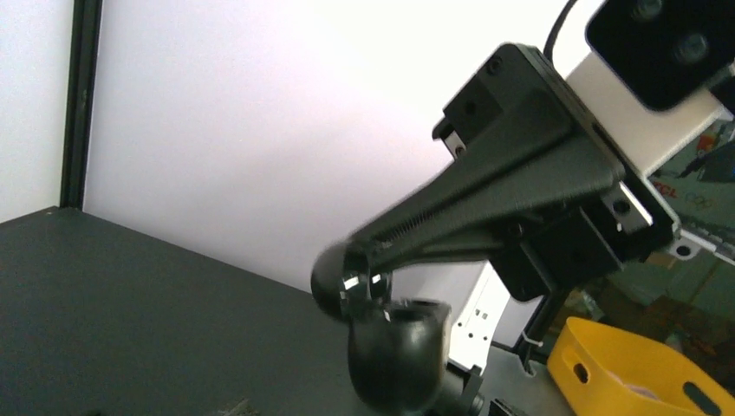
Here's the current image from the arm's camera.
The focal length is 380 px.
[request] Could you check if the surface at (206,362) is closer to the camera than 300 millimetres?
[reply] Nope.
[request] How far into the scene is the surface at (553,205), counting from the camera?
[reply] 14.5 centimetres.
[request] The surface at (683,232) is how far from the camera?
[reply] 59.2 centimetres.
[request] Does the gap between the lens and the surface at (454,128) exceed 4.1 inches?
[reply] Yep.
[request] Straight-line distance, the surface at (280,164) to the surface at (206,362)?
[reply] 36.8 centimetres.
